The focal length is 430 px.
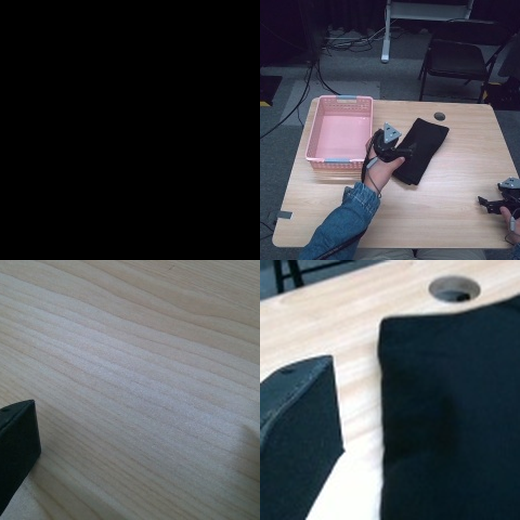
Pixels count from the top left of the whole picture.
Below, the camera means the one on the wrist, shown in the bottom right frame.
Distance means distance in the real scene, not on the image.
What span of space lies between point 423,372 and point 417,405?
24 millimetres

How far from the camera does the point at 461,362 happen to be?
0.258 metres

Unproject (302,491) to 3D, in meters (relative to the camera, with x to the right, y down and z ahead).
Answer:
(-0.016, 0.020, 0.089)

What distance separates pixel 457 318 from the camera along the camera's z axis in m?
0.312

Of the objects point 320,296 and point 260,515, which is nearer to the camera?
point 260,515

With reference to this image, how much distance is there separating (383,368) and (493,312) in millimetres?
89

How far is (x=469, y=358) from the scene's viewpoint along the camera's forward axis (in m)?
0.259

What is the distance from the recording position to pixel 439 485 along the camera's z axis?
210 mm

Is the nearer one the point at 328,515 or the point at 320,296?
the point at 328,515

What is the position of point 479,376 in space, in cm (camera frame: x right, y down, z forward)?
(5.1, -0.8, 24.3)

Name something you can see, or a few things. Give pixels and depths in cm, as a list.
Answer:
- folded black cloth (501, 457): 20.4 cm

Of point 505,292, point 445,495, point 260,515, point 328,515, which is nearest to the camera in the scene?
point 260,515

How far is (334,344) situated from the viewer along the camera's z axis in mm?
358

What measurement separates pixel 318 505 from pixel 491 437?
0.349 ft

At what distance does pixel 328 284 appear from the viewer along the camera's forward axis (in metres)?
0.426

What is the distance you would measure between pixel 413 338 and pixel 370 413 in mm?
60

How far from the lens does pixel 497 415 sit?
220 millimetres

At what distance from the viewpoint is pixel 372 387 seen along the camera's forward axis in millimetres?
319
